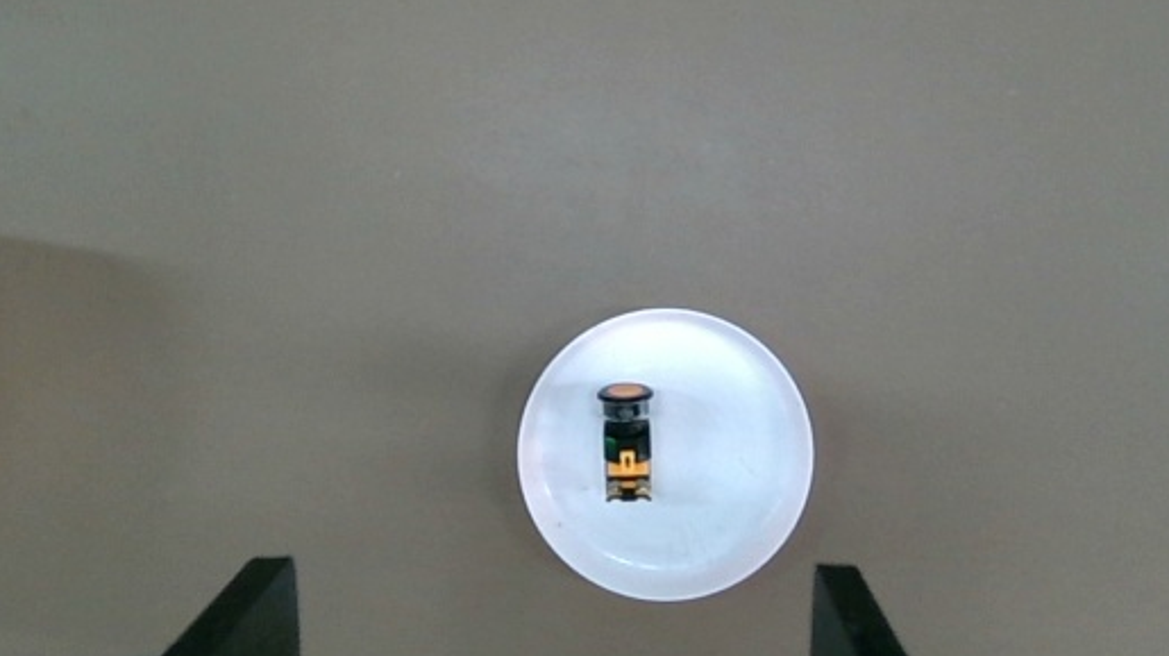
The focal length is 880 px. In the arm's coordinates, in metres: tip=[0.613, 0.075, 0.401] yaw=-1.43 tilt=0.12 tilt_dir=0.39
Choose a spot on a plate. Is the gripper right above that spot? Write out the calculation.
Plate: pixel (729, 411)
Spot straight below the gripper: (617, 363)
Error right in the image: about 0.071 m
Error up in the image: about -0.032 m
Image right, in the arm's axes = (cos(yaw), sin(yaw)) = (cos(-1.43), sin(-1.43)) = (0.140, -0.990)
Image up, in the arm's axes = (-sin(yaw), cos(yaw)) = (0.990, 0.140)
Move = error right * image right + error up * image up = 0.071 * (0.140, -0.990) + (-0.032) * (0.990, 0.140) = (-0.022, -0.075) m
Goal = tip + move = (0.613, 0.075) + (-0.022, -0.075) = (0.591, 0.000) m
Length of the move = sqrt((-0.022)^2 + (-0.075)^2) = 0.078 m
Lined up (within 0.02 m)? 0.078 >= 0.02, so no
